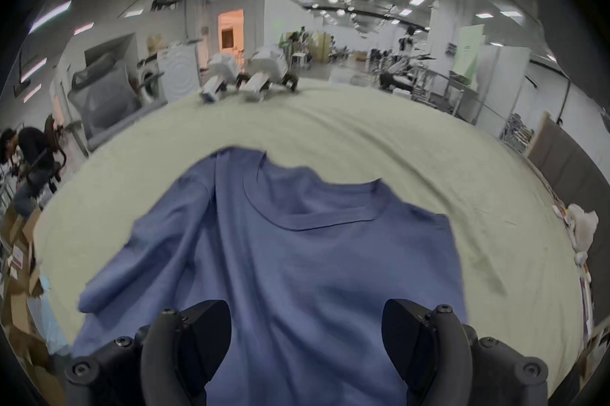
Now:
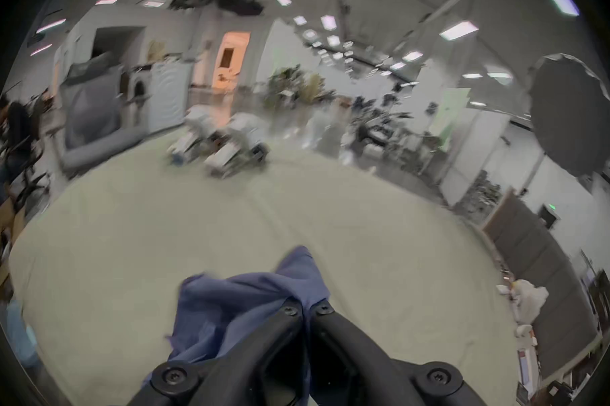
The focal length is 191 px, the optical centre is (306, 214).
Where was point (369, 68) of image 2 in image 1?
[376, 19]
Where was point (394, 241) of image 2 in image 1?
[448, 141]
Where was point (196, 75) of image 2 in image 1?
[202, 60]
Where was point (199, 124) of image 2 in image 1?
[222, 65]
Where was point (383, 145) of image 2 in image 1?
[409, 89]
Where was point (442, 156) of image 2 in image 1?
[472, 95]
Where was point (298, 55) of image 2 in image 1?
[300, 19]
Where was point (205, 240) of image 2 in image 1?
[251, 137]
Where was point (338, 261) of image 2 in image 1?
[399, 146]
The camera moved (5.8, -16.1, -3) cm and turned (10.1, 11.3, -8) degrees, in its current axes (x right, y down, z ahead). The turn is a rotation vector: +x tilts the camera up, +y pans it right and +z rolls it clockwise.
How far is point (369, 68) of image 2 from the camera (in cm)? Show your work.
Match in image 1: (376, 19)
Lens distortion: too large to triangulate
Estimated depth ~ 506.4 cm
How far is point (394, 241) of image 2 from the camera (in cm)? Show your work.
Match in image 1: (448, 141)
Lens distortion: too large to triangulate
Estimated depth ~ 56.2 cm
